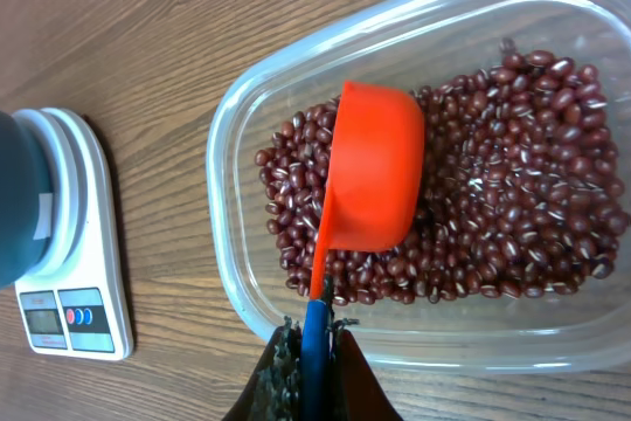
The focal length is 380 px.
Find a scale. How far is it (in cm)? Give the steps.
Location: (69, 288)
Endpoints: (45, 109), (80, 356)
Size in the image = sqrt((80 - 45)^2 + (356 - 109)^2) = 249 px
Real size: about 21.3 cm
Distance from the camera = focal length * real size / size in the image = 380 * 21.3 / 249 = 32.5 cm
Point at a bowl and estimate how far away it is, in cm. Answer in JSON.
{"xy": [407, 45], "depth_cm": 19.1}
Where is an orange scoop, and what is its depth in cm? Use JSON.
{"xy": [379, 129], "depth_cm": 11.5}
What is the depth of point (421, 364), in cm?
12.8
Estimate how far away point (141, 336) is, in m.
0.31
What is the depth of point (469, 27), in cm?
17.7
